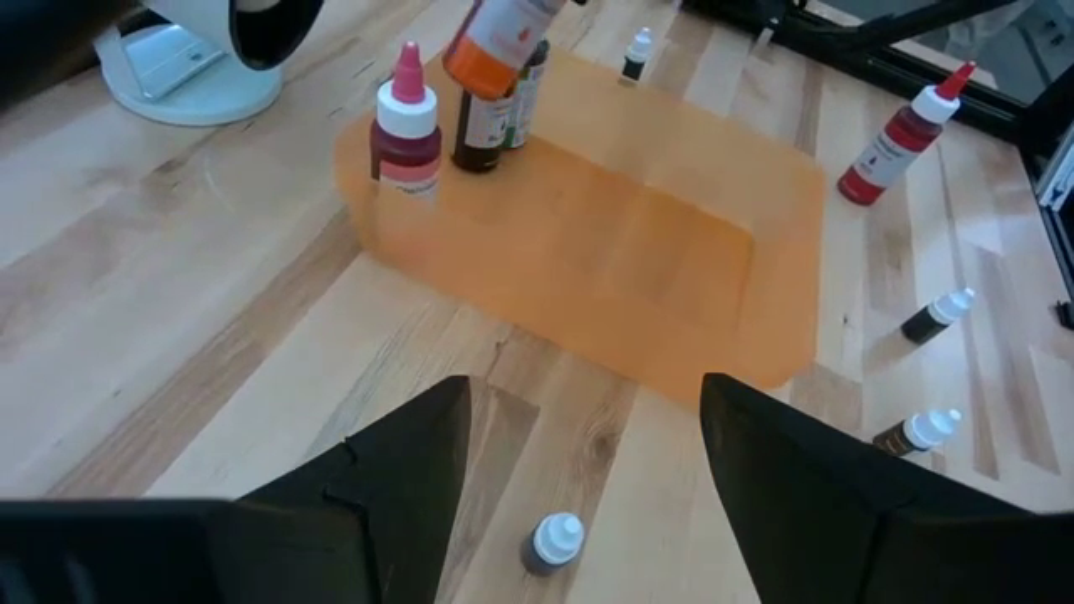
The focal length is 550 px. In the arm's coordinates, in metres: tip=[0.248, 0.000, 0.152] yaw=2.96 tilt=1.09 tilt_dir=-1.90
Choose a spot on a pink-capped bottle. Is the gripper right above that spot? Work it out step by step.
Pink-capped bottle: pixel (405, 131)
Where the gripper would land: (465, 595)
Offset right in the image ≈ -0.060 m
Offset up in the image ≈ 0.165 m
Image right, in the arm's axes = (cos(yaw), sin(yaw)) = (cos(2.96), sin(2.96)) = (-0.984, 0.181)
Image up, in the arm's axes = (-sin(yaw), cos(yaw)) = (-0.181, -0.984)
Move = offset right × image right + offset up × image up = -0.060 × (-0.984, 0.181) + 0.165 × (-0.181, -0.984) = (0.029, -0.173) m
Goal = tip + move = (0.248, 0.000) + (0.029, -0.173) = (0.277, -0.173) m
Distance to move = √(0.029² + (-0.173)²) = 0.175 m
Lined up (within 0.02 m)? 0.175 ≥ 0.02, so no
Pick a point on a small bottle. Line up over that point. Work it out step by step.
Small bottle: pixel (912, 131)
Where the gripper would land: (465, 595)
Offset right in the image ≈ 0.295 m
Offset up in the image ≈ 0.313 m
Image right, in the arm's axes = (cos(yaw), sin(yaw)) = (cos(2.96), sin(2.96)) = (-0.984, 0.181)
Image up, in the arm's axes = (-sin(yaw), cos(yaw)) = (-0.181, -0.984)
Move = offset right × image right + offset up × image up = 0.295 × (-0.984, 0.181) + 0.313 × (-0.181, -0.984) = (-0.347, -0.255) m
Goal = tip + move = (0.248, 0.000) + (-0.347, -0.255) = (-0.099, -0.255) m
Distance to move = √((-0.347)² + (-0.255)²) = 0.431 m
Lined up before moving (within 0.02 m)? 0.431 ≥ 0.02, so no
